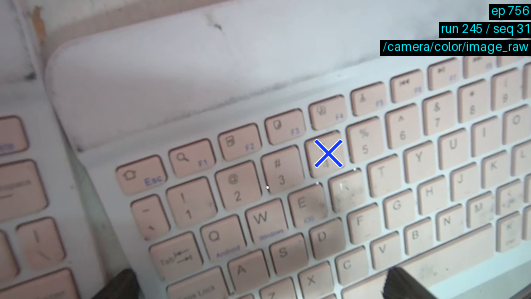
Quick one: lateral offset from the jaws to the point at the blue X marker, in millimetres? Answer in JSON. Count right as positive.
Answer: {"right_mm": 26}
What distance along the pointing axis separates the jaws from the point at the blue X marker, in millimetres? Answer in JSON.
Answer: {"result_mm": 25}
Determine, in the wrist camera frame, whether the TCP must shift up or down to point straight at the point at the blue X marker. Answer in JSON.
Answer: {"result": "up"}
